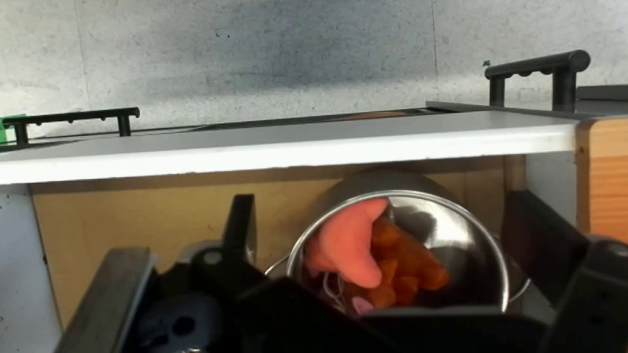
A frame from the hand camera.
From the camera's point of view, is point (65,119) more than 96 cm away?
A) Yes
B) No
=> B)
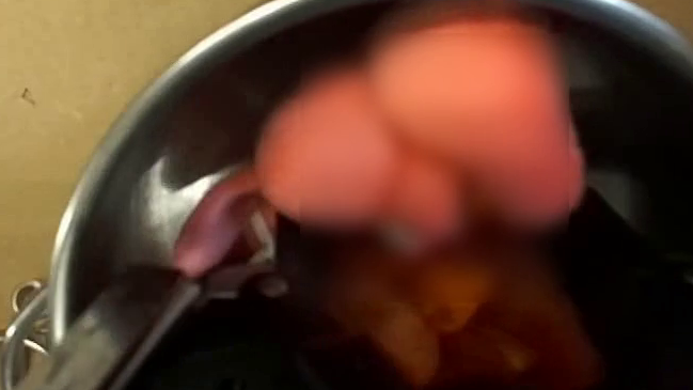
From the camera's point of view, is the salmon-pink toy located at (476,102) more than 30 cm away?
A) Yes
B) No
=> B)
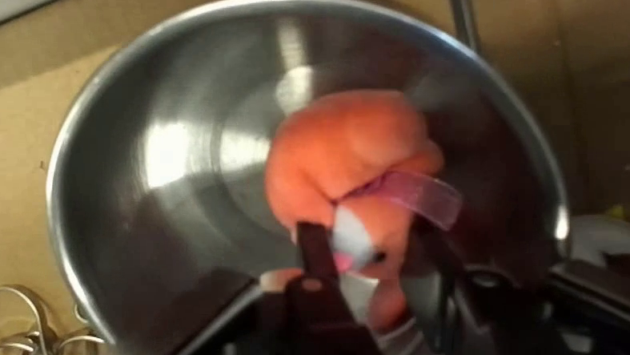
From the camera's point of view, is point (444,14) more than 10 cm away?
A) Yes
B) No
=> A)
